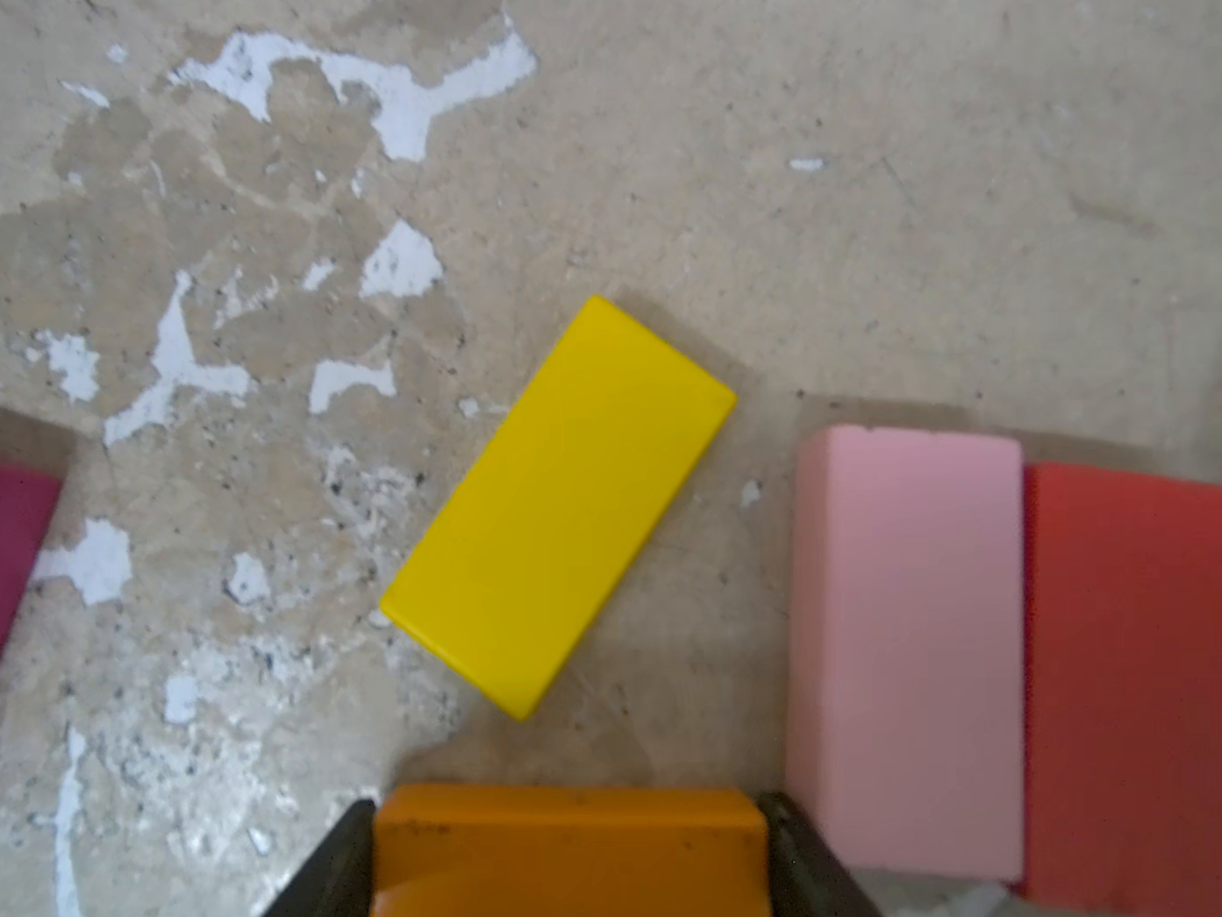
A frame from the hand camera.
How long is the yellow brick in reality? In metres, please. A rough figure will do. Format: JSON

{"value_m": 0.06}

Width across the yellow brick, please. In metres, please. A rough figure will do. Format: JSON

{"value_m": 0.03}

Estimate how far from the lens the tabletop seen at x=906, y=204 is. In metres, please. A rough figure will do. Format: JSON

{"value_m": 0.11}

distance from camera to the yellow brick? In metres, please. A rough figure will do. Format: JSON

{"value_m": 0.09}

